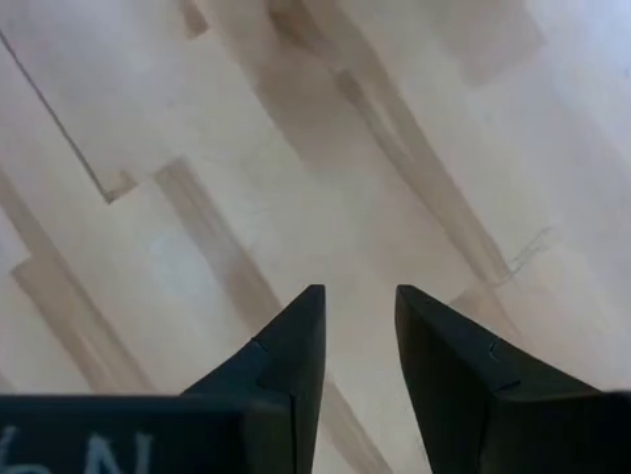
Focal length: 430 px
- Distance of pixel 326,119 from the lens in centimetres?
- Approx. 20.5 cm
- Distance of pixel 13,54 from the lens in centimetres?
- Approx. 20.9 cm
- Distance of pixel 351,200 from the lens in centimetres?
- Approx. 20.5 cm
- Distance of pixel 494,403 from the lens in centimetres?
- Approx. 6.0 cm
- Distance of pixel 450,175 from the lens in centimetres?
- Approx. 20.3 cm
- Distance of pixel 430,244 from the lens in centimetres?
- Approx. 20.4 cm
